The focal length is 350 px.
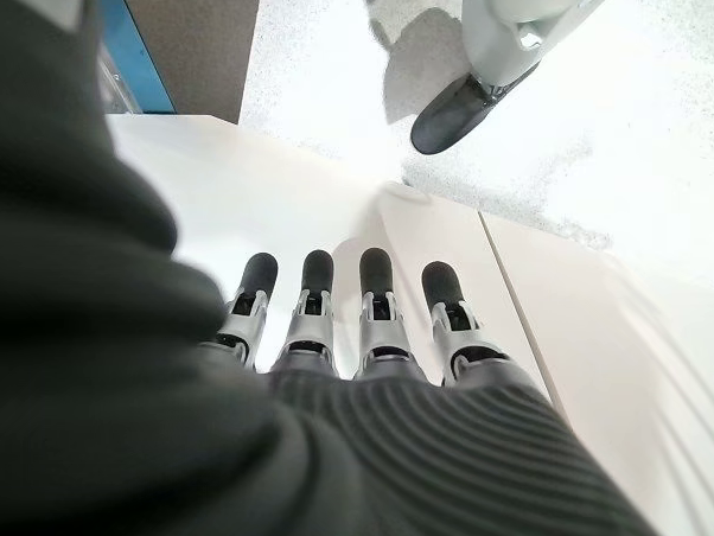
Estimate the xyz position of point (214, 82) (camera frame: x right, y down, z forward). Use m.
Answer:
(-0.231, -0.300, 0.551)

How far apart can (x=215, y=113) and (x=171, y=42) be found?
12.3cm

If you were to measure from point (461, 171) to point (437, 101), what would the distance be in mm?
102

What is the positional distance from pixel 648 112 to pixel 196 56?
62.3 centimetres

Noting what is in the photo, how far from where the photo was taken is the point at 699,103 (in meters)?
0.441

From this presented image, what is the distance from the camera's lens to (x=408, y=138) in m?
0.526

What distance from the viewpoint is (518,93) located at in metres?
0.475

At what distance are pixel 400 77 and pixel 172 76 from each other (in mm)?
374

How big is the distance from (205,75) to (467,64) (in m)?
0.394

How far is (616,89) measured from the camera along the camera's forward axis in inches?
17.82

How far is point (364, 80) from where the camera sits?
509 millimetres

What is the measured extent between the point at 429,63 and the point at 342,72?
0.397 ft

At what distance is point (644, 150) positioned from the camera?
1.544 feet

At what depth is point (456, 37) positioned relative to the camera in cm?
46.2

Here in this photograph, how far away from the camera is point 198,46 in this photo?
53.4 cm

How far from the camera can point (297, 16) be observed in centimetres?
49.9

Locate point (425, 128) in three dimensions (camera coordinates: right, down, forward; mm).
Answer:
(92, -193, 505)

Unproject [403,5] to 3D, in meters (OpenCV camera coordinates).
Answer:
(0.058, -0.332, 0.459)
